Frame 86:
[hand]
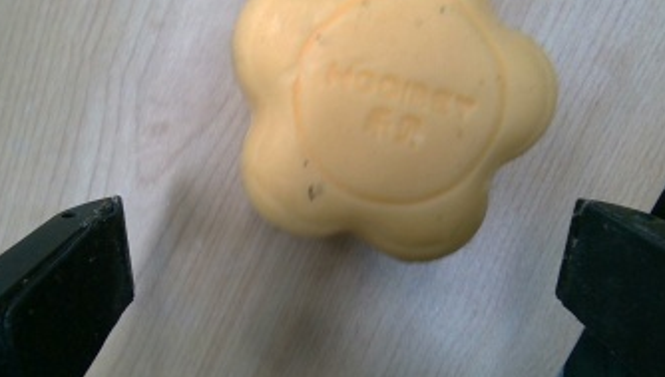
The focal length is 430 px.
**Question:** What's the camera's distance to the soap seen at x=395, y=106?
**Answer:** Approx. 3.0 inches.

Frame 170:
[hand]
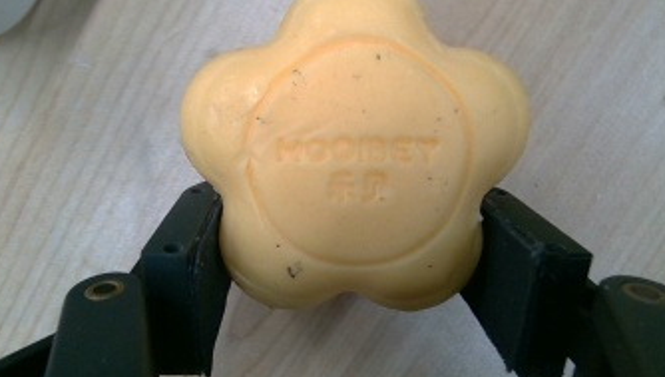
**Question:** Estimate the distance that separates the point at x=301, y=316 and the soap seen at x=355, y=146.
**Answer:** Approx. 2.9 inches.

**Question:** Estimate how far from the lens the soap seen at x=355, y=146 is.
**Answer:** Approx. 2.5 inches.

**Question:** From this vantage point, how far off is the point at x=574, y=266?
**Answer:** Approx. 2.7 inches.

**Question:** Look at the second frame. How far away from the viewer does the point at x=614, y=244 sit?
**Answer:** Approx. 4.8 inches.

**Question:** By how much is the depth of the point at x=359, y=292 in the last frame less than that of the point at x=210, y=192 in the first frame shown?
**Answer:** 1.5 inches.

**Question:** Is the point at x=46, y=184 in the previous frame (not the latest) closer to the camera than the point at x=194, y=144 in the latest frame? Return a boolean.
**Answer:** False

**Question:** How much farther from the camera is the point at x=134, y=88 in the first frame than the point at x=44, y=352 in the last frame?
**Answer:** 1.7 inches.

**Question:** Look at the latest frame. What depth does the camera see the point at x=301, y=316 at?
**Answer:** Approx. 4.8 inches.

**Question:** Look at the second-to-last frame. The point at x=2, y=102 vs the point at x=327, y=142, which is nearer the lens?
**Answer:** The point at x=327, y=142.

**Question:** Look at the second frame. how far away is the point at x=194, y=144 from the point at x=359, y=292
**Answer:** Approx. 1.4 inches.

